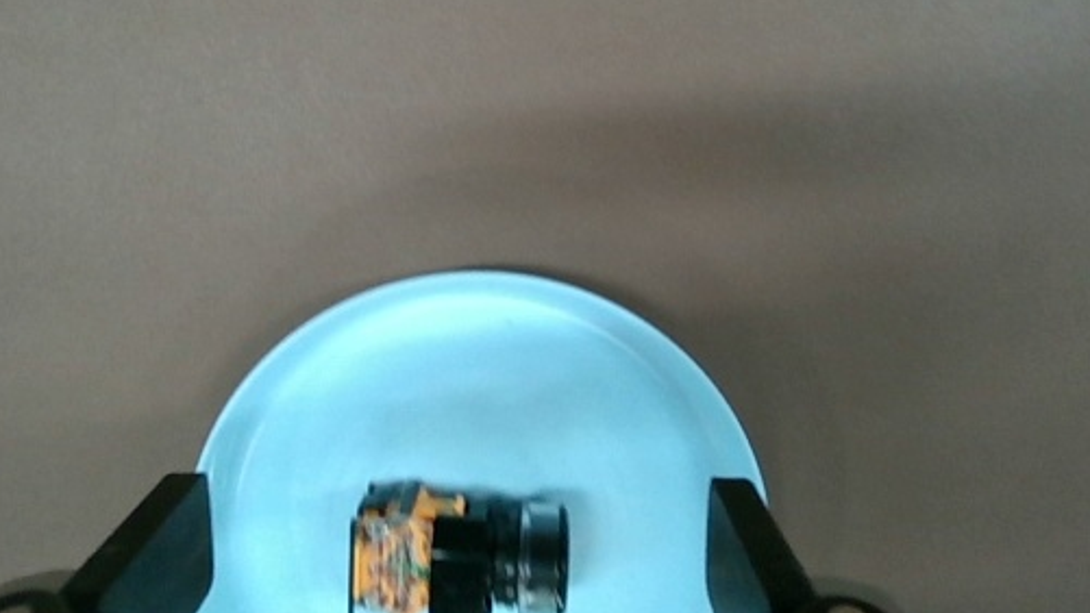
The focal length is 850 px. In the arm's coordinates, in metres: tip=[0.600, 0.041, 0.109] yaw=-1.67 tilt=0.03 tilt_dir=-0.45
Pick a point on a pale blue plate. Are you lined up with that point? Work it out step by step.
Pale blue plate: pixel (508, 381)
Spot straight below the gripper: (477, 375)
Error right in the picture ≈ 0.010 m
Error up in the picture ≈ -0.002 m
Picture right, in the arm's axes = (cos(yaw), sin(yaw)) = (cos(-1.67), sin(-1.67)) = (-0.099, -0.995)
Picture up, in the arm's axes = (-sin(yaw), cos(yaw)) = (0.995, -0.099)
Move = error right × picture right + error up × picture up = 0.010 × (-0.099, -0.995) + (-0.002) × (0.995, -0.099) = (-0.003, -0.010) m
New position = tip + move = (0.600, 0.041) + (-0.003, -0.010) = (0.597, 0.031) m
Length of the move = √((-0.003)² + (-0.010)²) = 0.010 m
Lined up (within 0.02 m)? 0.010 < 0.02, so yes
